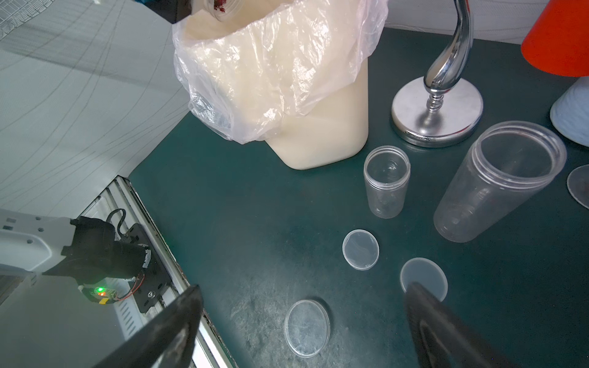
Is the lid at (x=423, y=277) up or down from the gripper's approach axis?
down
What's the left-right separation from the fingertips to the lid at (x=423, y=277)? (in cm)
right by 16.7
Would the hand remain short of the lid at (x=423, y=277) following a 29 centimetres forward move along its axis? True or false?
false
